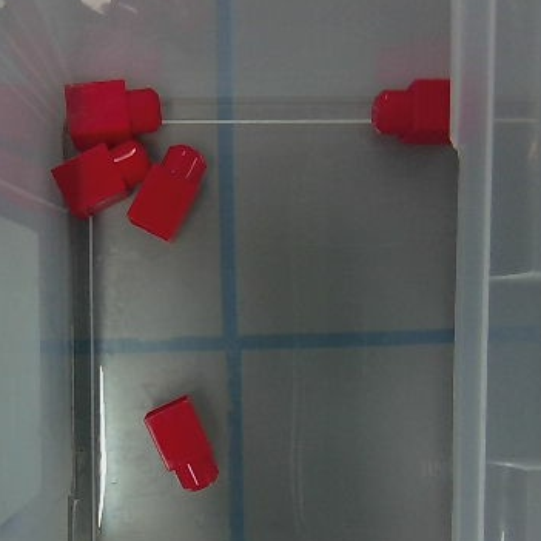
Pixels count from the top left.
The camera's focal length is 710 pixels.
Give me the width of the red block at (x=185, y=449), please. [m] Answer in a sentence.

To grasp the red block at (x=185, y=449), the gripper must open about 0.030 m.

